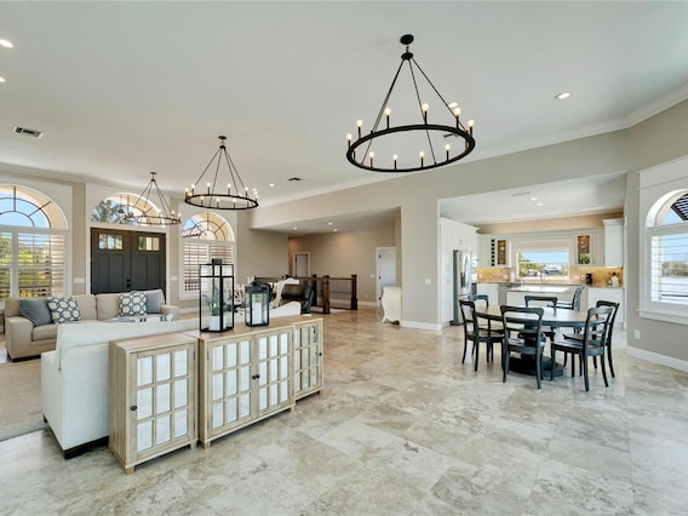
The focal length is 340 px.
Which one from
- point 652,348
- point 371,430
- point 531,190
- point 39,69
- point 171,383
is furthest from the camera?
point 531,190

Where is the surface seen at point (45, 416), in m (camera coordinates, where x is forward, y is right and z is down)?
(2.78, -2.55, 1.35)

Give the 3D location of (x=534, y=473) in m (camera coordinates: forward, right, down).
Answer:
(2.27, 1.23, 1.39)

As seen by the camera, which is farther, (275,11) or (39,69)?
(39,69)

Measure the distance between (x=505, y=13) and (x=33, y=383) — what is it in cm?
599

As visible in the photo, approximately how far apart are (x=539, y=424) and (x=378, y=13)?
3623 millimetres

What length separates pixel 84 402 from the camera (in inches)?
93.1

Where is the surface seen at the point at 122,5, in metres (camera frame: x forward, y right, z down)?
(2.53, -1.70, -1.94)

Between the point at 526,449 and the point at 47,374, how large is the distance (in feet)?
12.3

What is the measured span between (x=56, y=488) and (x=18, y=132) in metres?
5.41

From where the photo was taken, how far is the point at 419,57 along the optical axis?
3.30 meters

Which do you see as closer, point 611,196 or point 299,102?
point 299,102

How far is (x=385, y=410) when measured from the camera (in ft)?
10.5

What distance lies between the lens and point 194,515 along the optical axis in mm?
1782

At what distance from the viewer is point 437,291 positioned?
6.89 m

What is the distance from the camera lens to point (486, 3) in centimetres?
264

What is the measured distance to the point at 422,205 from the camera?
23.1ft

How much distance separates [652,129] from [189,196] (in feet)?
21.9

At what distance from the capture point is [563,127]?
16.7 feet

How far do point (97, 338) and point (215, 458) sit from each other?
1219mm

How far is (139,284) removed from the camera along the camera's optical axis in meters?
8.47

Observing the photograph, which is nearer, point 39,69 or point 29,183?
point 39,69

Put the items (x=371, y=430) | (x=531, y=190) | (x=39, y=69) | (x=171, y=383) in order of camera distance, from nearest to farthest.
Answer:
(x=171, y=383) → (x=371, y=430) → (x=39, y=69) → (x=531, y=190)
